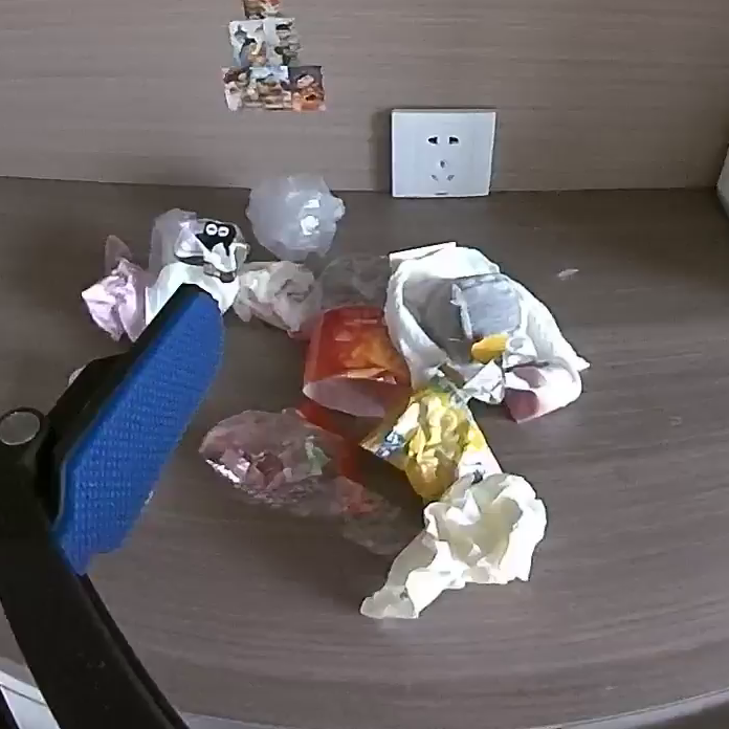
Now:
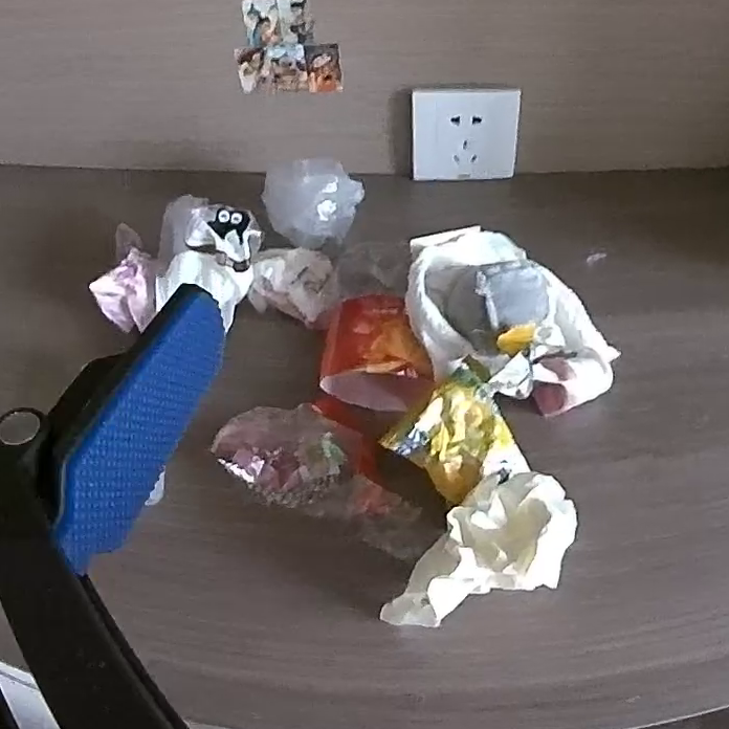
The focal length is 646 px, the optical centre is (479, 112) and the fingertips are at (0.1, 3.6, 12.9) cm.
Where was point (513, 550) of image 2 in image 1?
[487, 544]
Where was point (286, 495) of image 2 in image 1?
[271, 495]
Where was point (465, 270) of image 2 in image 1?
[441, 283]
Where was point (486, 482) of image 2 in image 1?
[461, 482]
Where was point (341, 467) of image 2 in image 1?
[324, 468]
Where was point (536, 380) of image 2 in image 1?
[508, 387]
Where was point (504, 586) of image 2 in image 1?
[478, 579]
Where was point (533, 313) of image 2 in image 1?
[506, 324]
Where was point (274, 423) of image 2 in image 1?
[261, 426]
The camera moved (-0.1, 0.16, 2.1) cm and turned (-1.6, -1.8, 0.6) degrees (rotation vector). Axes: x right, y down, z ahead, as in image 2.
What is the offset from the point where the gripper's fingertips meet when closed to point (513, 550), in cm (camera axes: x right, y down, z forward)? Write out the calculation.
In image 1: (487, 544)
Lens distortion: too large to triangulate
Estimated depth ≈ 22.4 cm
Right of the camera ≈ 1.4 cm
Down from the camera ≈ 18.3 cm
Offset = (right, down, depth) - fingertips = (1.4, 18.3, 22.4) - (0.1, 3.6, 12.9) = (1.3, 14.7, 9.5) cm
Would the fingertips close on that exact spot? no
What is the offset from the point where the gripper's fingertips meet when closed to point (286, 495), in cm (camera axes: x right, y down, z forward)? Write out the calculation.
In image 1: (271, 495)
Lens distortion: too large to triangulate
Estimated depth ≈ 28.0 cm
Right of the camera ≈ -10.0 cm
Down from the camera ≈ 19.8 cm
Offset = (right, down, depth) - fingertips = (-10.0, 19.8, 28.0) - (0.1, 3.6, 12.9) = (-10.1, 16.2, 15.1) cm
Would the fingertips close on that exact spot? no
